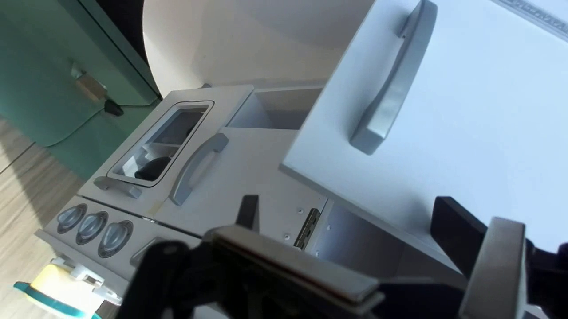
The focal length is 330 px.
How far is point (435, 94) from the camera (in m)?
0.20
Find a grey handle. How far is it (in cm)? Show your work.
Position in the image: (214, 145)
Edge pixels: (171, 200), (221, 133)
Size in the image = sqrt((221 - 171)^2 + (200 - 133)^2) = 84 px
Actual size: about 12.3 cm
Depth = focal length * actual size / size in the image = 330 * 12.3 / 84 = 48.3 cm
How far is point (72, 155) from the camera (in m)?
2.05
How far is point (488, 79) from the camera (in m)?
0.21
